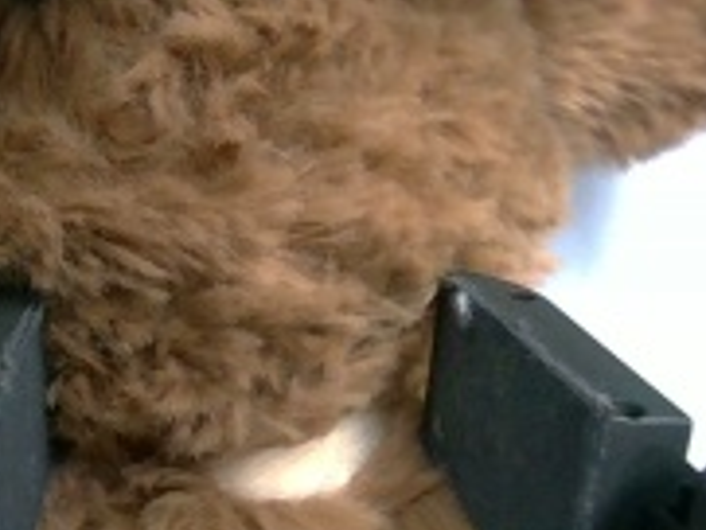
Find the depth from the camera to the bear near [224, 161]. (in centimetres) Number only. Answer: 8.5
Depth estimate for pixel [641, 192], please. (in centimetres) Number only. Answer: 24.4
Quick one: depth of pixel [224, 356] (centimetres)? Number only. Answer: 8.5
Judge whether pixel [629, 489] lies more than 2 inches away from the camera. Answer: yes
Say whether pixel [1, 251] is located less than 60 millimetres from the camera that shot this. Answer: no
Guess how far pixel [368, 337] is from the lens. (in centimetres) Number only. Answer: 9.2
